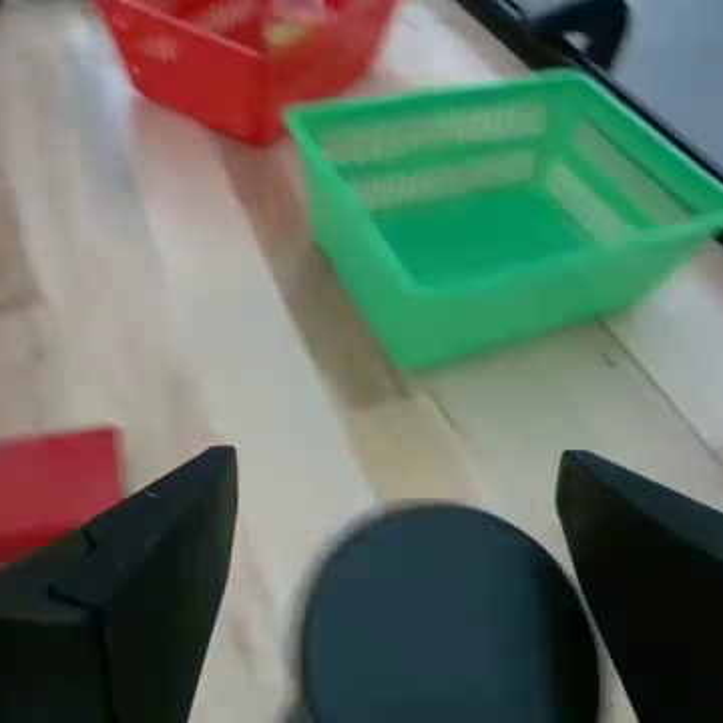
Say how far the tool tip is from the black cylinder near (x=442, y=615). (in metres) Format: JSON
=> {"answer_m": 0.025}
